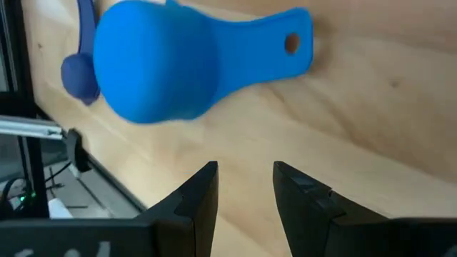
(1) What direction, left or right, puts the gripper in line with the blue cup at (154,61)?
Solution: left
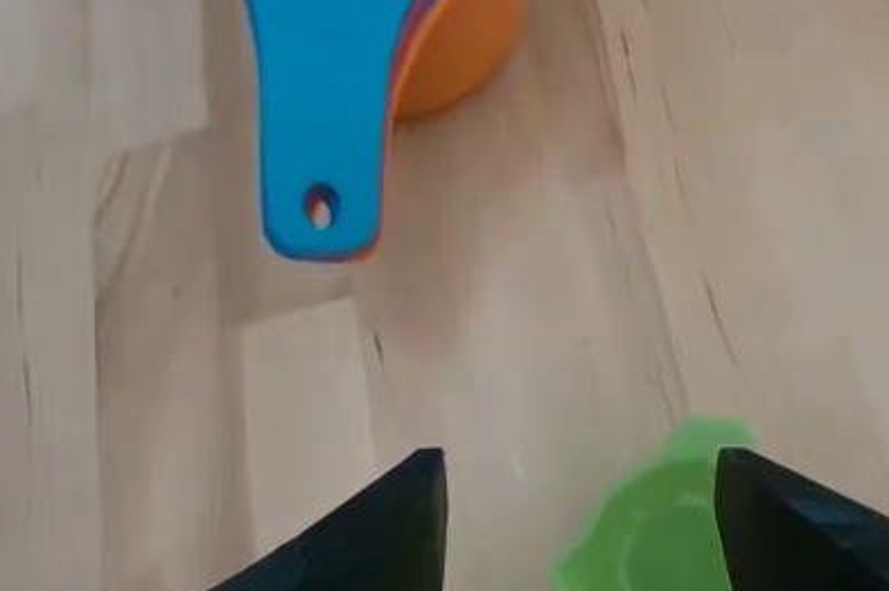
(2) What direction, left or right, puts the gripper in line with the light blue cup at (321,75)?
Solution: left
